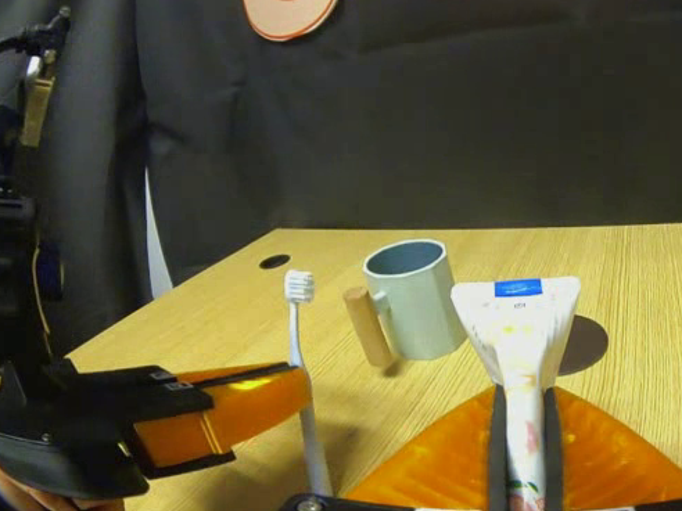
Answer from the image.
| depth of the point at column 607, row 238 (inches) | 17.8 |
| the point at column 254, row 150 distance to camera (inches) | 32.7 |
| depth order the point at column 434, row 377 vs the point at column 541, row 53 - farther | point at column 541, row 53 |
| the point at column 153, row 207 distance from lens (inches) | 36.5 |
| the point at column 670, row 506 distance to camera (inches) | 2.2 |
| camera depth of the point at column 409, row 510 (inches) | 3.0 |
